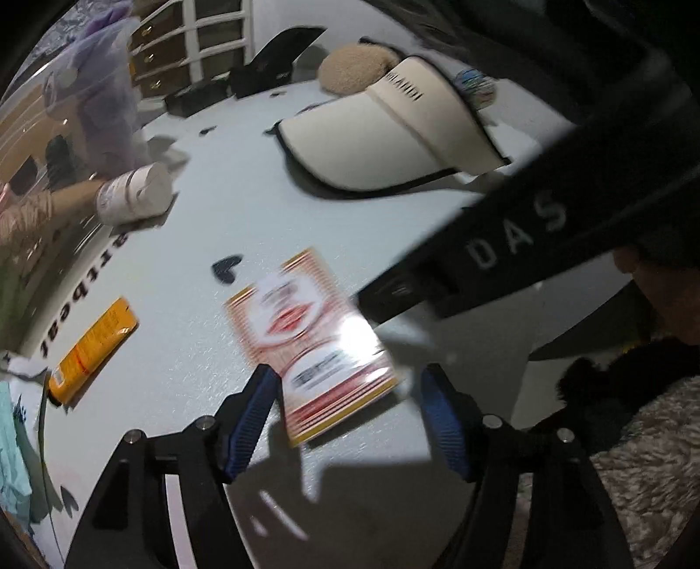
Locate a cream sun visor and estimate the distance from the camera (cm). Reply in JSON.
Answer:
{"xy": [394, 136], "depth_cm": 19.4}

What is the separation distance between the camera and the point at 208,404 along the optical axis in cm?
13.1

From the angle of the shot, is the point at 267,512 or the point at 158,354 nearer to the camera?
the point at 267,512

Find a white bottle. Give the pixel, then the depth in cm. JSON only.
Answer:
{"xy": [134, 193], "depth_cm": 16.5}

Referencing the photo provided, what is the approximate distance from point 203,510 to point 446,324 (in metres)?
0.160

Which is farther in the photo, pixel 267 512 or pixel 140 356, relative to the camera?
pixel 140 356

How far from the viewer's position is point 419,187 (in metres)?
0.232

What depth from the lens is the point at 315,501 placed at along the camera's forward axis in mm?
110

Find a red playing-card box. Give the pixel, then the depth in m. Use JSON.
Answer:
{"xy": [311, 344], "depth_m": 0.126}

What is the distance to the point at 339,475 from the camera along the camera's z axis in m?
0.118

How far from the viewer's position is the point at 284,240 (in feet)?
0.626

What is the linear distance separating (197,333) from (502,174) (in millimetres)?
352

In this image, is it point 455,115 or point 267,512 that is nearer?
point 267,512

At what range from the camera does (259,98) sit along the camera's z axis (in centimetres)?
35.8

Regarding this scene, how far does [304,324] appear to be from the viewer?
130 mm

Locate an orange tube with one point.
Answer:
(92, 350)

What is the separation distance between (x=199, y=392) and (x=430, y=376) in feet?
0.418

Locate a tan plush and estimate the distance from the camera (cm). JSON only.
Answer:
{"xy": [355, 70], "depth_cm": 30.1}

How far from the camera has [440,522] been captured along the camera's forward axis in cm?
10.4

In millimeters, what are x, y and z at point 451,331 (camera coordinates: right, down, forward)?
(66, 20, 161)

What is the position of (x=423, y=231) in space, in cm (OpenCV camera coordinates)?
(6.0, -5.5, 20.3)

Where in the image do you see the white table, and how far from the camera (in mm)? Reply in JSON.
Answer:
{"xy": [228, 184], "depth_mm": 225}

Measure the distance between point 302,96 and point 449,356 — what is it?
17.71 inches
